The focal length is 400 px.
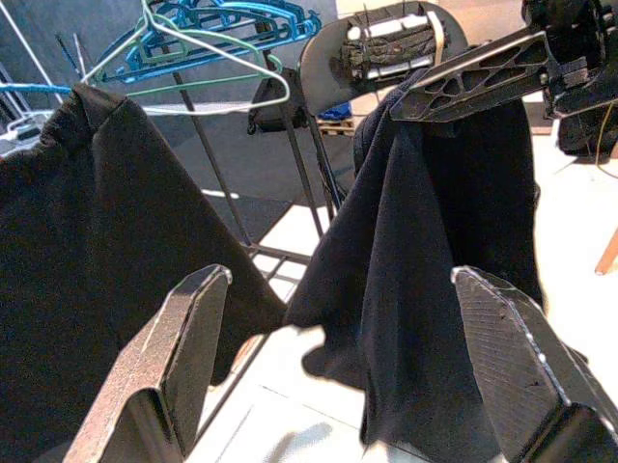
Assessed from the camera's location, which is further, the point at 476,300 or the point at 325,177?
the point at 325,177

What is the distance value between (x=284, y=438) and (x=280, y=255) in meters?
0.478

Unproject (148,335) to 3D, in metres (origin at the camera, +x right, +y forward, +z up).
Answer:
(-0.032, 0.076, -0.021)

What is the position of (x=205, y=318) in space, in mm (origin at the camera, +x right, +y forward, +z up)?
(-24, 87, -20)

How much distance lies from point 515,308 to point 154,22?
26.65 inches

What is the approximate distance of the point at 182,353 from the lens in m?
0.074

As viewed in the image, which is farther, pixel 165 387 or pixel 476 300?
pixel 476 300

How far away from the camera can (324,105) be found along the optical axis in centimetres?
92.2

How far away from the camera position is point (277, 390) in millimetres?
938

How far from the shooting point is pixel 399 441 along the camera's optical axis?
623mm

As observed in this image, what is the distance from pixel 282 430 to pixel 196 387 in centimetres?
88.7

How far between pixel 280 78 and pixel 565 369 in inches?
23.13

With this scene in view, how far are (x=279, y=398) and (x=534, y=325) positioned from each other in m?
0.929

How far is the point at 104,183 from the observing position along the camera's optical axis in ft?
1.442

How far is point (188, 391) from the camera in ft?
0.253

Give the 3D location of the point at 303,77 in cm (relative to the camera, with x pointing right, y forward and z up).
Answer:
(-1.8, 90.6, 35.4)

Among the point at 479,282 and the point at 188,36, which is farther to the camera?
the point at 188,36

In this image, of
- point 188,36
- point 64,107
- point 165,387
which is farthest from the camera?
point 188,36

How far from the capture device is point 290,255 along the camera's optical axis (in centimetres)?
111.2

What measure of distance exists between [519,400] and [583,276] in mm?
1208

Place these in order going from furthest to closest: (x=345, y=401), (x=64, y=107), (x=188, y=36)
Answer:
1. (x=345, y=401)
2. (x=188, y=36)
3. (x=64, y=107)

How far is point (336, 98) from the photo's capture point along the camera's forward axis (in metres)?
0.923

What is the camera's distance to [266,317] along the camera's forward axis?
23.98 inches
